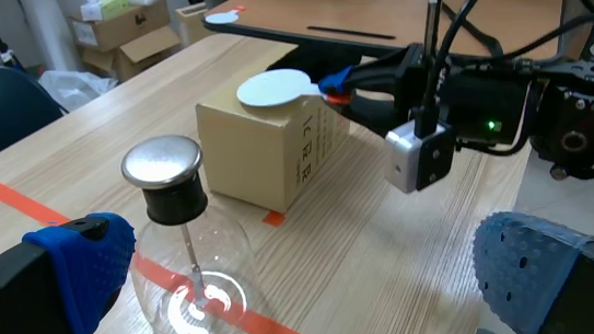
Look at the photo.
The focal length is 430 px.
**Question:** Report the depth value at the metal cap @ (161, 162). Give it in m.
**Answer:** 0.253

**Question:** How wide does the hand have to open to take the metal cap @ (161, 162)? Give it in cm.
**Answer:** 4.7

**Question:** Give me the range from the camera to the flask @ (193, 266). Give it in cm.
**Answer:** 28.9

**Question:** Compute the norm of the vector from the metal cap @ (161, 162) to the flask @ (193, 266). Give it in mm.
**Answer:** 76

